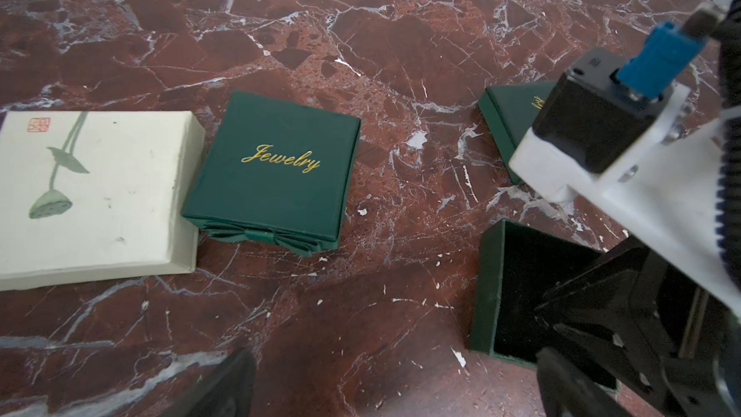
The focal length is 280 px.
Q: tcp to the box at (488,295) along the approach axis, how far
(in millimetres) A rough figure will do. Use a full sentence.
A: The remaining forward travel before the fingers are even with the box at (488,295) is 72 mm.
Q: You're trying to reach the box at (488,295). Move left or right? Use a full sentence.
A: In the photo, the box at (488,295) is found to the right of the gripper.
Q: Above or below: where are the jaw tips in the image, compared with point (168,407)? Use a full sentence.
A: In the image, the jaw tips are above point (168,407).
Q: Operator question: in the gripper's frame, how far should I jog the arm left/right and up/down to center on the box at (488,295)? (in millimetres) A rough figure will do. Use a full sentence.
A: The in-plane displacement from the gripper axis to the box at (488,295) amounts to 57 mm right and 40 mm down.
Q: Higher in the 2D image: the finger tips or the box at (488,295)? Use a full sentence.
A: The box at (488,295) is higher in the 2D image.
